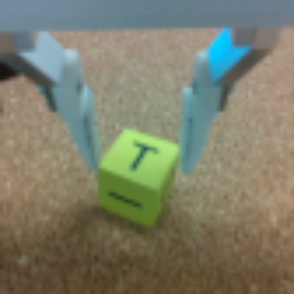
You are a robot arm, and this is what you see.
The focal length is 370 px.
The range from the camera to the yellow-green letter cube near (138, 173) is 18.6 cm.
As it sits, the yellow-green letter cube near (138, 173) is 3.7 cm tall.
